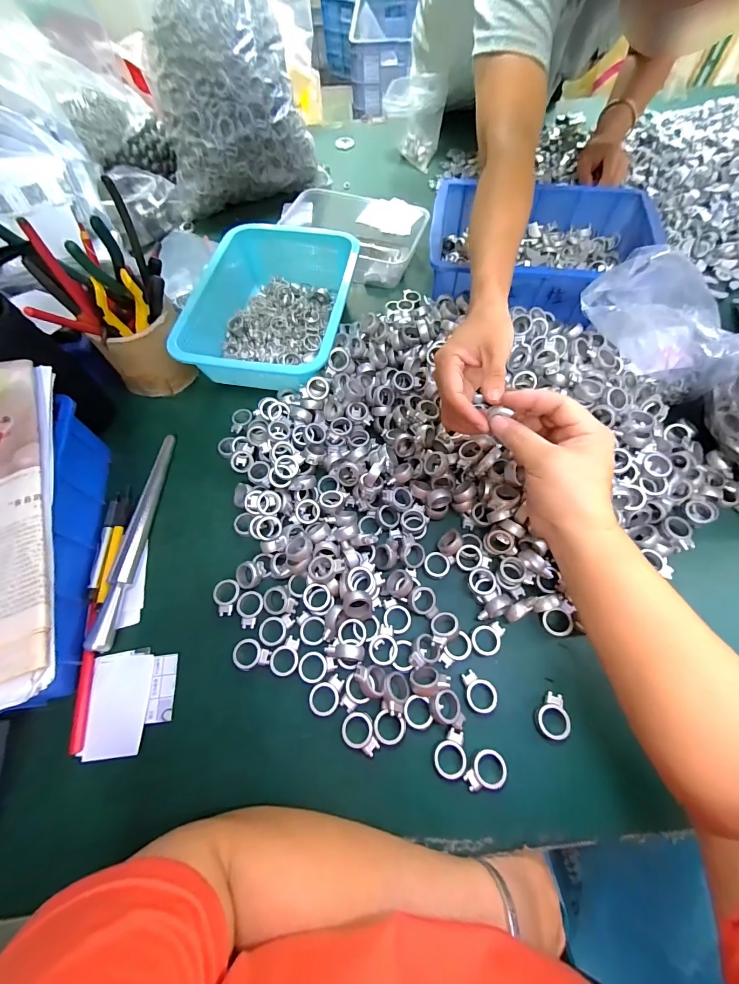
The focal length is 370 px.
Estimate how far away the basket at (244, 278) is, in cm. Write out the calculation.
Edges: (284, 225), (234, 386)
True size: about 22.9 cm
Size in pixels = sqrt((284 - 234)^2 + (386 - 225)^2) = 169 px
Depth = focal length * true size / size in pixels = 370 * 22.9 / 169 = 50.1 cm
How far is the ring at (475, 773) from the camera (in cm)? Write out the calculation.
Edges: (463, 777), (507, 777)
True size: about 3.5 cm
Size in pixels = 507 - 463 = 44 px
Depth = focal length * true size / size in pixels = 370 * 3.5 / 44 = 29.4 cm
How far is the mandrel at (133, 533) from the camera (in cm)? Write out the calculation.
Edges: (174, 437), (94, 653)
True size: about 25.1 cm
Size in pixels = sqrt((174 - 94)^2 + (653 - 437)^2) = 230 px
Depth = focal length * true size / size in pixels = 370 * 25.1 / 230 = 40.4 cm
